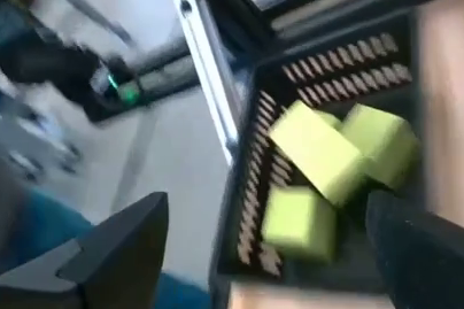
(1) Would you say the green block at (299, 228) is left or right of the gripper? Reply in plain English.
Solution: The green block at (299, 228) is positioned to the gripper's right.
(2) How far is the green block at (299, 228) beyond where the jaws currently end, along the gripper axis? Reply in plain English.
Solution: The fingertips would come level with the green block at (299, 228) after a forward move of 7.0 cm.
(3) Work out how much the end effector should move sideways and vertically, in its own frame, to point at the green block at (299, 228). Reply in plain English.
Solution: The alignment correction needed for the green block at (299, 228) in the tool frame is 2.3 cm to the right and 5.3 cm down.
